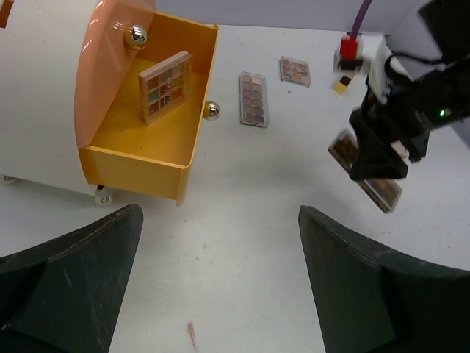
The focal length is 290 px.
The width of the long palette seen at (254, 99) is six centimetres.
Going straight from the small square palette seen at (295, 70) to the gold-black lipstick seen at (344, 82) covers eleven centimetres.
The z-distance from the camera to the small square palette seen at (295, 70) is sixty-four centimetres.
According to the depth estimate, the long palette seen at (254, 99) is fifty-six centimetres from the camera.
